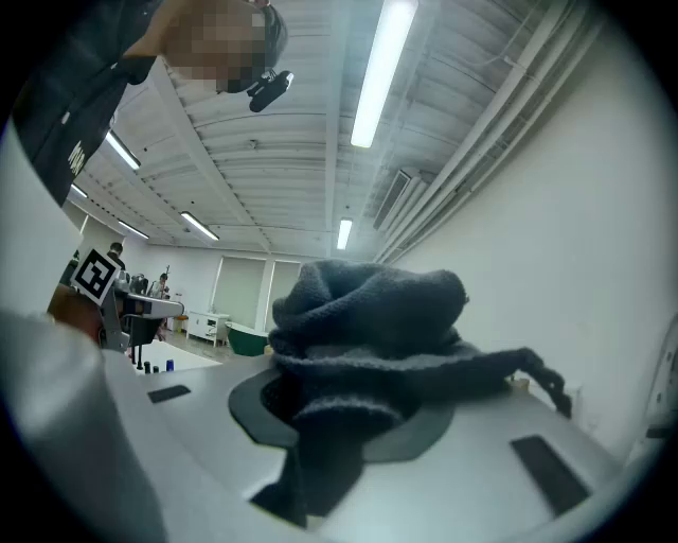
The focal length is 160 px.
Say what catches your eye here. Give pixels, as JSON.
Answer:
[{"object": "cloth", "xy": [371, 317]}]

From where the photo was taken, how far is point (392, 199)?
1.949m

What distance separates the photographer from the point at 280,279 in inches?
167.16

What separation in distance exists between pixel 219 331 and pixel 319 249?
3.344 m

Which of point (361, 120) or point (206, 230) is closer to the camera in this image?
point (361, 120)

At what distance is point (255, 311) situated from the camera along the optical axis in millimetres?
3900

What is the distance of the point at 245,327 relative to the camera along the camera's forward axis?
3559 millimetres

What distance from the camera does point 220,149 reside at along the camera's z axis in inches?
54.93

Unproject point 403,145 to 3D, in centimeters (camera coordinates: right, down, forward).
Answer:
(61.2, -128.8, 140.2)

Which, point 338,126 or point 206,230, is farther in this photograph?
point 206,230

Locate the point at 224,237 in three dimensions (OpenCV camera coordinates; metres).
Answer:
(-3.269, -0.850, 3.734)

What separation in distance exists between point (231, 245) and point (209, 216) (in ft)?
4.593

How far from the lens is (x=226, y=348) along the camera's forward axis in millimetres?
3203

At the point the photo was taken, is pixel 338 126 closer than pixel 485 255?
Yes

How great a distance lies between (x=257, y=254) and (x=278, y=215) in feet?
6.469

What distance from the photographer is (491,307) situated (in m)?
1.179

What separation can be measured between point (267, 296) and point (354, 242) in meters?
2.658

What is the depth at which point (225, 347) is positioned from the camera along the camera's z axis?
127.86 inches
